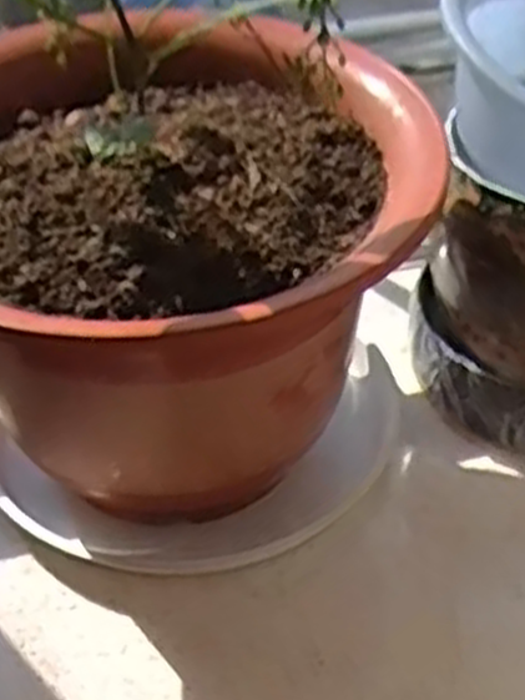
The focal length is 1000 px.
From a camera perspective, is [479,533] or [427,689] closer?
[427,689]

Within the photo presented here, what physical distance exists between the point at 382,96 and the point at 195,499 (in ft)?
0.844

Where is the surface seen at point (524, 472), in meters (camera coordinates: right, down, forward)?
(0.179, 0.084, 0.673)

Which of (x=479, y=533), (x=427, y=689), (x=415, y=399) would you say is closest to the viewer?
(x=427, y=689)

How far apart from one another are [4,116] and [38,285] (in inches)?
6.66

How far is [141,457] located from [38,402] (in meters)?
0.064

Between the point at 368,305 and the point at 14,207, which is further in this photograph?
the point at 368,305

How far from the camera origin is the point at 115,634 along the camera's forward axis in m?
0.581

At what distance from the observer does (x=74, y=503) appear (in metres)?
0.644

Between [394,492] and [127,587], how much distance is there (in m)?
0.183

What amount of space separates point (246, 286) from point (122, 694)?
242mm

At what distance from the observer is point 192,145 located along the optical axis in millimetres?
578

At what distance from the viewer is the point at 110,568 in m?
0.611

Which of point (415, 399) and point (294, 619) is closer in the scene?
point (294, 619)

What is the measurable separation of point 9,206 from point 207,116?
0.136m

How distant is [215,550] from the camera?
0.621 meters

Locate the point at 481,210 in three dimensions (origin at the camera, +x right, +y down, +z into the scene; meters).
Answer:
(0.131, -0.082, 0.610)

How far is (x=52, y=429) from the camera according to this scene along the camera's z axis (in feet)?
1.893

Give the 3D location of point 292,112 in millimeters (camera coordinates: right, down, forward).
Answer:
(19, -142, 636)

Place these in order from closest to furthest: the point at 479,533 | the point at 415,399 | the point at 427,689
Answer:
1. the point at 427,689
2. the point at 479,533
3. the point at 415,399

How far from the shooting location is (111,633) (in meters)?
0.580

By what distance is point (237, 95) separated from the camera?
2.157ft

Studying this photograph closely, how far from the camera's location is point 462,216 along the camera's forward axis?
634 mm
